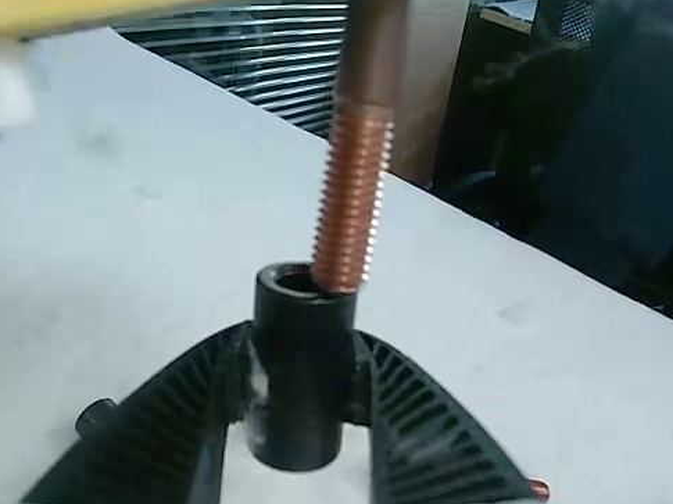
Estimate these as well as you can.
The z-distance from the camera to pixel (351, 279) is 114 millimeters.
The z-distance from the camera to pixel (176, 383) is 111 millimeters.
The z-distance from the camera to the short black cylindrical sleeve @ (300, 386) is 121 millimeters.
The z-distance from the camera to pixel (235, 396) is 121 millimeters.
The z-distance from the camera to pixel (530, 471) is 286 millimeters.
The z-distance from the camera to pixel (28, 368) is 271 millimeters.
